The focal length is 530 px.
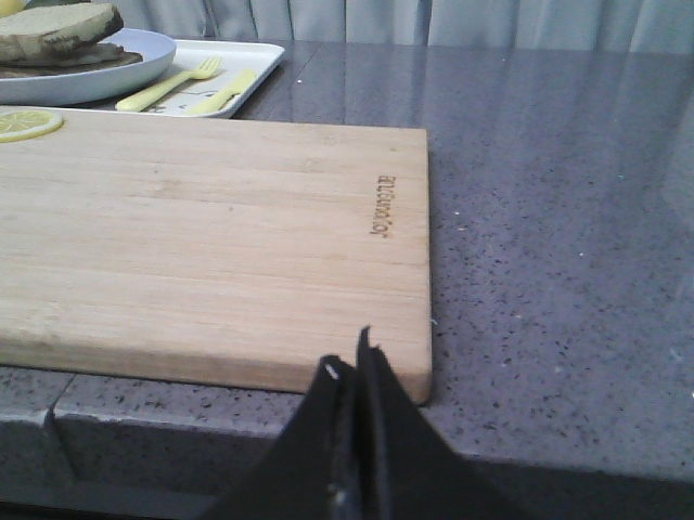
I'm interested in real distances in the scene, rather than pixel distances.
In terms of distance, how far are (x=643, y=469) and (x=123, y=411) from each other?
0.170 meters

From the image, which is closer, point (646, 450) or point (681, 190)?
point (646, 450)

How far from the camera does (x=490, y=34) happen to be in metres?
0.692

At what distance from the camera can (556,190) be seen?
13.36 inches

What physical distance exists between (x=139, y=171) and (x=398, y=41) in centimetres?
49.7

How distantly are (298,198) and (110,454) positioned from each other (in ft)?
0.494

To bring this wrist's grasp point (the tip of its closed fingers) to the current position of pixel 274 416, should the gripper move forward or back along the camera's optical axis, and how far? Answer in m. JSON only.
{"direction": "forward", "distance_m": 0.065}

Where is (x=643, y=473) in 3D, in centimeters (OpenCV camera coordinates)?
(9.3, 7.0, 16.7)

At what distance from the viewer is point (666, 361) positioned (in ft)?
0.686

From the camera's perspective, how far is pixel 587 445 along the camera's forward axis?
17.5 cm

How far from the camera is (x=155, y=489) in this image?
0.194 m

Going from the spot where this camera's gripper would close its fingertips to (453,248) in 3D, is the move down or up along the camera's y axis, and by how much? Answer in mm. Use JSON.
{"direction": "up", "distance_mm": 31}

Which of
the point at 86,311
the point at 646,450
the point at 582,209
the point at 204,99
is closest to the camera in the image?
the point at 646,450

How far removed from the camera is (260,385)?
191mm

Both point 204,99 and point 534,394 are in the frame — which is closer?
point 534,394

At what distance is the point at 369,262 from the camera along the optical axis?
0.235 meters

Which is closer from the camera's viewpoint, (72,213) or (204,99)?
(72,213)

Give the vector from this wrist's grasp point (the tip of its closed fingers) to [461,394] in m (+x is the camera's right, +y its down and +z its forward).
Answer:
(0.039, 0.021, 0.076)

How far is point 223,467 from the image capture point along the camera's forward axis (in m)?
0.185

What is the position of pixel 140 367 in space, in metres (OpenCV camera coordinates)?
(-0.074, 0.044, 0.195)

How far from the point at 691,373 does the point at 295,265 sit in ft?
0.526

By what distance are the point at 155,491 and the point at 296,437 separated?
0.142 meters

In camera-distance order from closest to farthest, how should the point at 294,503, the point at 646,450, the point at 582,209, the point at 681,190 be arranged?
the point at 294,503 < the point at 646,450 < the point at 582,209 < the point at 681,190

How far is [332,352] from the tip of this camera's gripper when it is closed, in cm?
7.2

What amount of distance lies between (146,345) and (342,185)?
14.7 cm

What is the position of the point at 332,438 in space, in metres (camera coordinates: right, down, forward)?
(-0.002, 0.029, 0.081)

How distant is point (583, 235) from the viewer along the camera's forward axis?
0.953 feet
